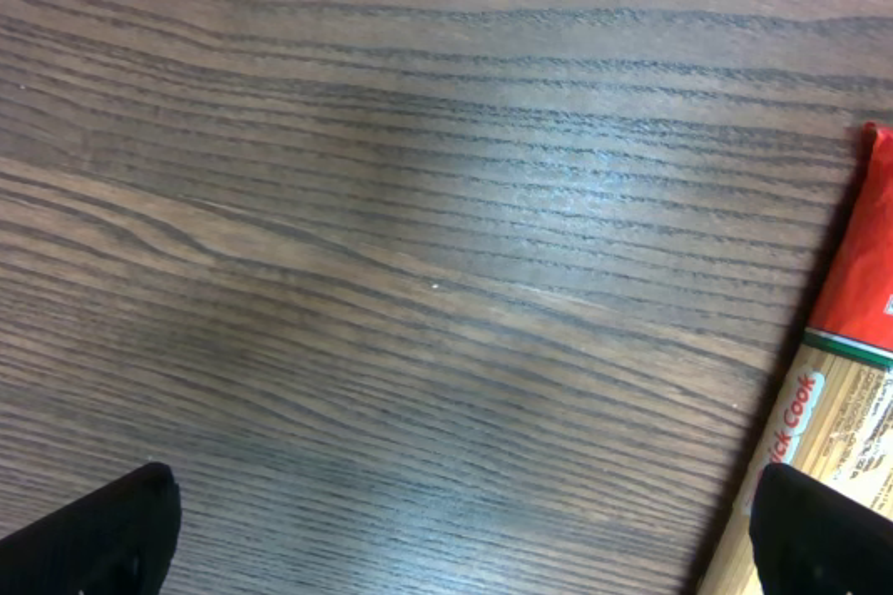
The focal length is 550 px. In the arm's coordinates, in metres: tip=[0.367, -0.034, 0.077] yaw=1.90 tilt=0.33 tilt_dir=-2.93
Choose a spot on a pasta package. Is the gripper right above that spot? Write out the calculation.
Pasta package: pixel (880, 417)
Going straight down, the gripper lands at: (444, 374)
Error right in the picture ≈ 0.132 m
Error up in the picture ≈ -0.008 m
Picture right, in the arm's axes = (cos(yaw), sin(yaw)) = (cos(1.90), sin(1.90)) = (-0.323, 0.946)
Picture up, in the arm's axes = (-sin(yaw), cos(yaw)) = (-0.946, -0.323)
Move = error right · picture right + error up · picture up = 0.132 · (-0.323, 0.946) + (-0.008) · (-0.946, -0.323) = (-0.035, 0.127) m
Target = tip + move = (0.367, -0.034) + (-0.035, 0.127) = (0.332, 0.093) m
Length of the move = √((-0.035)² + 0.127²) = 0.132 m
Lined up (within 0.02 m)? 0.132 ≥ 0.02, so no
